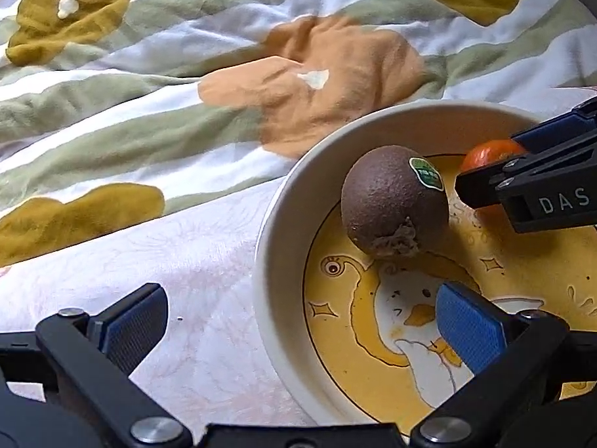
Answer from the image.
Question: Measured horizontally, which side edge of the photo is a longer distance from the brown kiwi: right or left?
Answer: left

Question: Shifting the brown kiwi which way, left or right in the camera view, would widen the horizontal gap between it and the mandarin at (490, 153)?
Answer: left

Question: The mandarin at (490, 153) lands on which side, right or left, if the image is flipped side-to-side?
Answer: left

